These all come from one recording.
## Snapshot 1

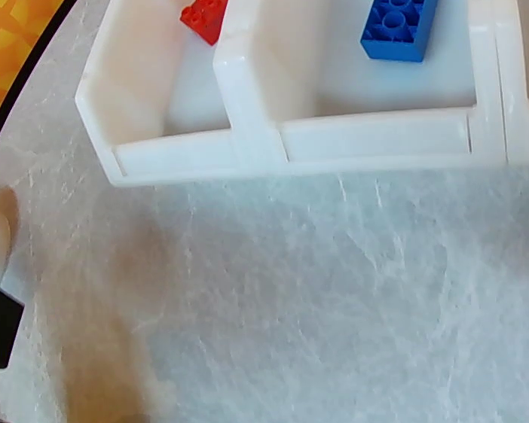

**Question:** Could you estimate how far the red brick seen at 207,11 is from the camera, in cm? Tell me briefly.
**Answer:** 34.4cm.

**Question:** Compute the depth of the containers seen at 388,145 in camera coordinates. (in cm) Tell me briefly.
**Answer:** About 22.8cm.

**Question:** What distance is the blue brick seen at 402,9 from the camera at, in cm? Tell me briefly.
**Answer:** Approximately 26.0cm.

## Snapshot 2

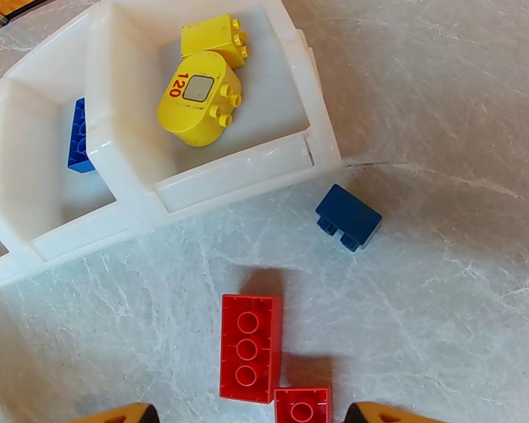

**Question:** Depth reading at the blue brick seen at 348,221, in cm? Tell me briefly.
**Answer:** Depth: 18.8cm.

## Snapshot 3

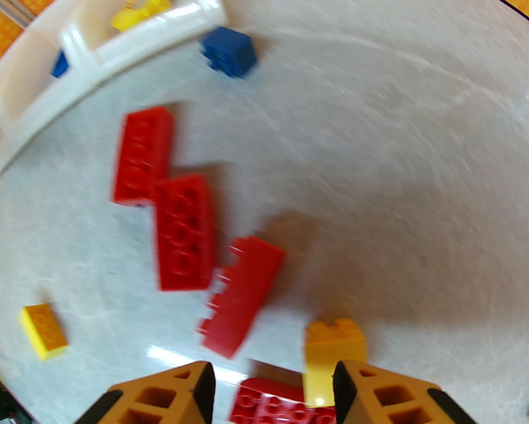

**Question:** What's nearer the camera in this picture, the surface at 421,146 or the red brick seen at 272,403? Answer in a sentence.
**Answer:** It looks like the red brick seen at 272,403 is nearer.

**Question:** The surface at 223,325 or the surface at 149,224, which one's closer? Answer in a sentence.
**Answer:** Pretty sure it's the surface at 223,325.

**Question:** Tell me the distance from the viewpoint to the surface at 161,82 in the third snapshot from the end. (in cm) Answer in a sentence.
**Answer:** I'd say 36.6cm.

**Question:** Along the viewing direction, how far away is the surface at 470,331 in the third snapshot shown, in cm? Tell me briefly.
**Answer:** 14.2cm.

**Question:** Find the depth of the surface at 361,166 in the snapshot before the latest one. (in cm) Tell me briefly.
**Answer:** Maybe 22.5cm.

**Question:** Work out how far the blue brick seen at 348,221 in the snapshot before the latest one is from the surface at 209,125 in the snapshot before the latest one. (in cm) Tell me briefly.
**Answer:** 11.0cm

